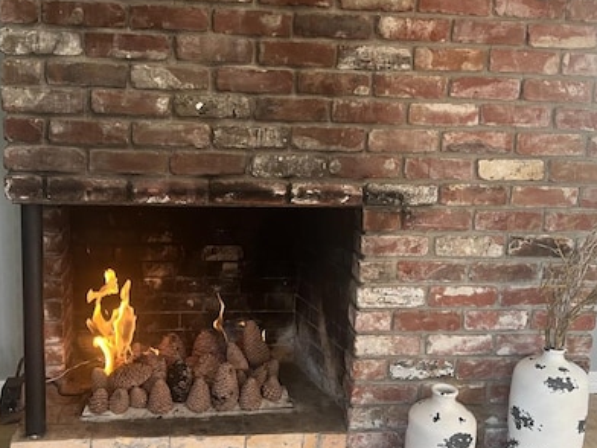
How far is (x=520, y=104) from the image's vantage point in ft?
6.51

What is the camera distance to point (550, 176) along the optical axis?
2050 millimetres

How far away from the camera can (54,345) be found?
226 centimetres

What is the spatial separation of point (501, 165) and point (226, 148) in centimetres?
80

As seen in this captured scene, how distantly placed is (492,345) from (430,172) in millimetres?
582

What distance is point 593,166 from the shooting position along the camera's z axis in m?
2.07

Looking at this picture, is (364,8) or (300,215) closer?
(364,8)

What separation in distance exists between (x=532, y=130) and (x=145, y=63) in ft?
3.64

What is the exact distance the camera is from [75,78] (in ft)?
5.85

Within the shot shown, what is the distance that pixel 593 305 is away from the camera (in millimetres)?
2120

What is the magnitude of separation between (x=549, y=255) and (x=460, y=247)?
28cm

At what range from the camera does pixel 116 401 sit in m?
2.16

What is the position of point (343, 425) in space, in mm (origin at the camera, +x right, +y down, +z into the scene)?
(138, 620, 2156)

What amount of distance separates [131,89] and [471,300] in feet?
3.82

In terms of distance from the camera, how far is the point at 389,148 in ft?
6.39

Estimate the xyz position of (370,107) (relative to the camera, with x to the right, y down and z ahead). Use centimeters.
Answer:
(20, -32, 191)

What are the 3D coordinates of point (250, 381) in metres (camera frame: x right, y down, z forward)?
(-0.15, 0.51, 2.25)

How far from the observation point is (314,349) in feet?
8.18

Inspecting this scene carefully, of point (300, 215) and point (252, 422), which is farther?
point (300, 215)

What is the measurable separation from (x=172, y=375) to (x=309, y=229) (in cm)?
70

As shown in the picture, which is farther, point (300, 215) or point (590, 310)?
point (300, 215)
